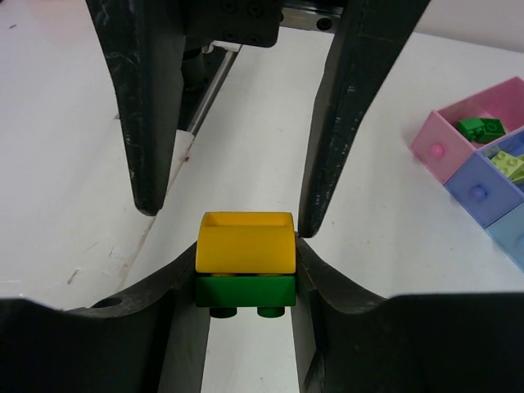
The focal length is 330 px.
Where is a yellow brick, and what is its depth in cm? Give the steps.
Position in the image: (239, 241)
Endpoints: (197, 243), (294, 243)
Apparent size = 294 - 197 = 97 px
Actual size ≈ 3.2 cm
Depth = focal length * actual size / apparent size = 330 * 3.2 / 97 = 10.9 cm
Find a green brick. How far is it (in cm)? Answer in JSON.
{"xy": [239, 291], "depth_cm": 10.3}
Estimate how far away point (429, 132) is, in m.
0.429
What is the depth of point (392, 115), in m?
0.509
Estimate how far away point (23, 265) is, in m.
0.367
